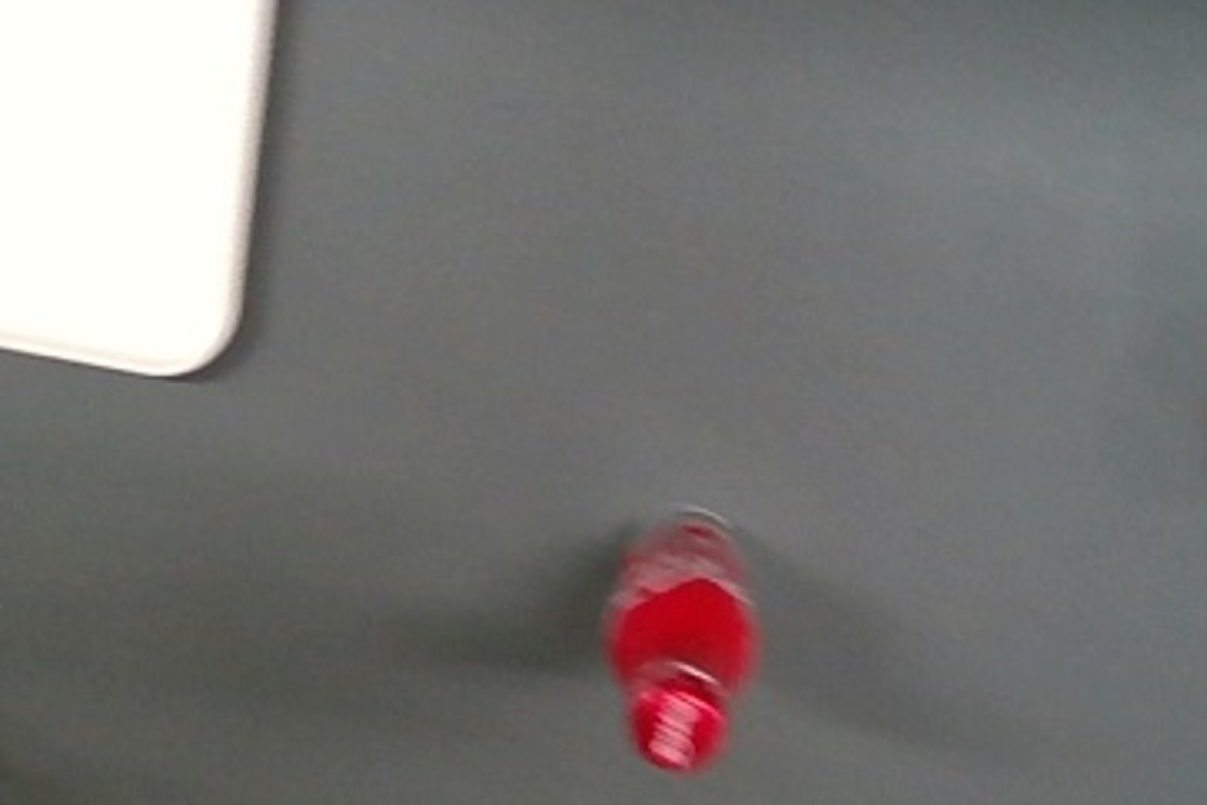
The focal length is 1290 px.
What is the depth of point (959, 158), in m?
0.522
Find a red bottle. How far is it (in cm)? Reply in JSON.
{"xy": [679, 627], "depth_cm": 43.0}
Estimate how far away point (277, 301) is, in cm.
55.5
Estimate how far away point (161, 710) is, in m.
0.602
